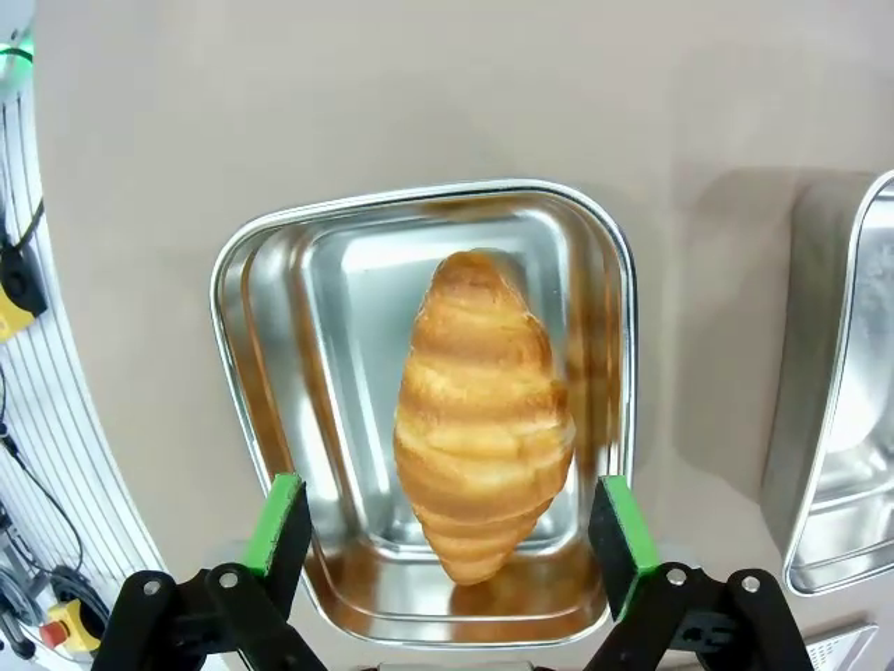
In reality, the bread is 64 mm wide.
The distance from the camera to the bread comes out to 165 mm.
